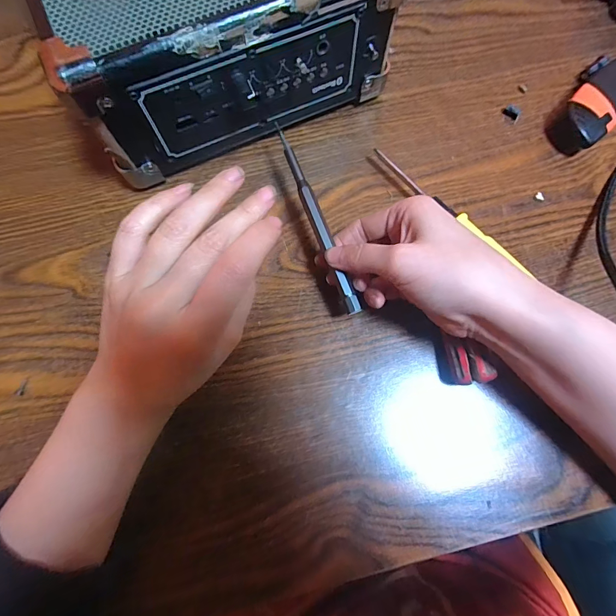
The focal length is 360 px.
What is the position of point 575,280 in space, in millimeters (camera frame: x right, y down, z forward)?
(193, -20, 264)

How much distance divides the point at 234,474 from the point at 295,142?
0.25 metres

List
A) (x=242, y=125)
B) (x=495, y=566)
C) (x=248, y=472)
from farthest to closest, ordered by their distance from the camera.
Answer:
(x=495, y=566)
(x=242, y=125)
(x=248, y=472)

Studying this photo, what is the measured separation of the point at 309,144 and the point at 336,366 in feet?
0.58

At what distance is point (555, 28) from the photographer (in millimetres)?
322

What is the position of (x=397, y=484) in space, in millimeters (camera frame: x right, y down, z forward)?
(57, 112, 231)

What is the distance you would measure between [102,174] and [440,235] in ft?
0.83

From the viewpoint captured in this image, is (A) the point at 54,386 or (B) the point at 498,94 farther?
(B) the point at 498,94

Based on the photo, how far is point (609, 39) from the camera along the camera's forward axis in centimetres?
31.8

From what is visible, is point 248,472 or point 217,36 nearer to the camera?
point 217,36

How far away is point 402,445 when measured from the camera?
950mm

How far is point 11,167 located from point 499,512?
0.43 metres

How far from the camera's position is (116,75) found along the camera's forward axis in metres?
0.19

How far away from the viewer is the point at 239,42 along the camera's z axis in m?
0.21

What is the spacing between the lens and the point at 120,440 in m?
0.19

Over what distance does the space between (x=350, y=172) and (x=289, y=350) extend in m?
0.15

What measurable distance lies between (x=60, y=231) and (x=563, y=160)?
38.8 centimetres

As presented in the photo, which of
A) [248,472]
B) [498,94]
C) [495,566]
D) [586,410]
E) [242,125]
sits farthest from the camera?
[495,566]

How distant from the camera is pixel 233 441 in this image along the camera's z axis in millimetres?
240

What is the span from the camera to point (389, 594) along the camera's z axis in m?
0.30

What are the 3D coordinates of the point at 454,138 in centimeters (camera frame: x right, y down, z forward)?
(11.8, -13.6, 29.4)

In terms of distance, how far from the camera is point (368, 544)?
0.22 m

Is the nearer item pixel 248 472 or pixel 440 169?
pixel 248 472
